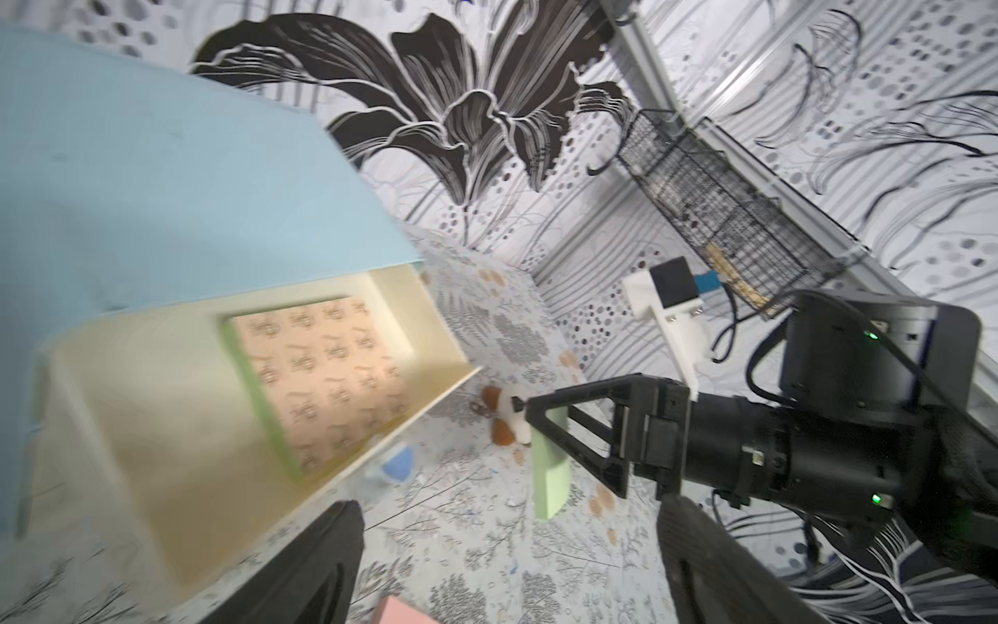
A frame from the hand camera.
How should I move, left or right, to get my gripper in line with the open drawer near (163, 442)?

left

Please estimate how far the open drawer near (163, 442) lies ahead of the gripper tips along its pointing axis.

~3.6 centimetres

